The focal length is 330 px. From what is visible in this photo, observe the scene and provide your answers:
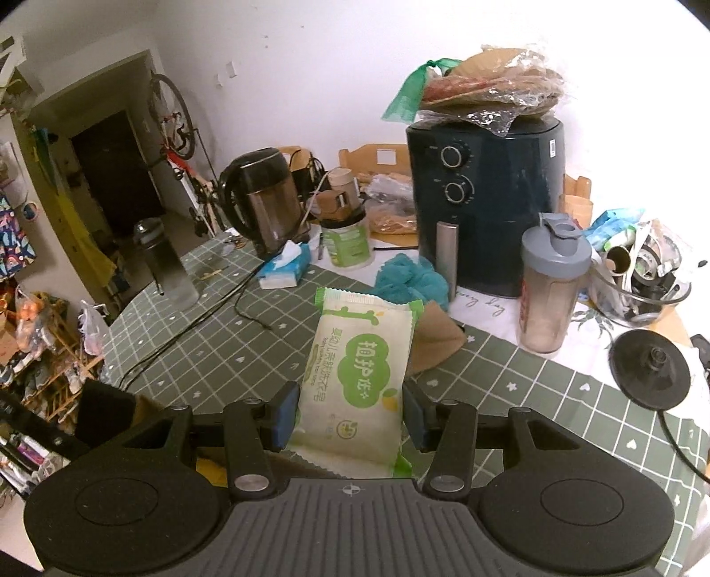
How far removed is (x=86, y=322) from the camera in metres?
1.246

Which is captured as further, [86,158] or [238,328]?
[86,158]

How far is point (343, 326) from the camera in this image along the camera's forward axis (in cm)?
15.5

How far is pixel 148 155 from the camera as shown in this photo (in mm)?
3283

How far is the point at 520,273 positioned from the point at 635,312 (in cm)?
19.5

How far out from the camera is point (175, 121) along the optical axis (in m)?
1.678

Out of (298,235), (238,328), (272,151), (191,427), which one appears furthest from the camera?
(298,235)

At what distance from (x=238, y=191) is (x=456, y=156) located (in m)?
0.479

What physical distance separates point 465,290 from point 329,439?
46.7 centimetres

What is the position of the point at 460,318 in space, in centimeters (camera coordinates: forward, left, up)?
(49.3, -16.9, -1.7)

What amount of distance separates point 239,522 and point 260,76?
1545 mm

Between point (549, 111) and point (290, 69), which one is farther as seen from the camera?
point (290, 69)

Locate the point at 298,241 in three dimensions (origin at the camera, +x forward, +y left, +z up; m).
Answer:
(0.786, 0.126, 0.160)

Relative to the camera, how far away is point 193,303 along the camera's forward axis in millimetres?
708

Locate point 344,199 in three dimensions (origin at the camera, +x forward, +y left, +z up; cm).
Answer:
(58.8, 1.2, 19.9)

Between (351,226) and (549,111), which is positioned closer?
(549,111)

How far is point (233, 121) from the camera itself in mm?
1495

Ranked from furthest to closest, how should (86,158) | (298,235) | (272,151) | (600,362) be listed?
(86,158) > (298,235) > (272,151) > (600,362)

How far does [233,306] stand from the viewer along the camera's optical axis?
66.2 cm

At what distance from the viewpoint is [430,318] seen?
0.428 m

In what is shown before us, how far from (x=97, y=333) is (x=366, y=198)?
144.3 cm

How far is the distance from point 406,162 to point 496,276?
1.800 feet

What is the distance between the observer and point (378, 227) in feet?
2.458
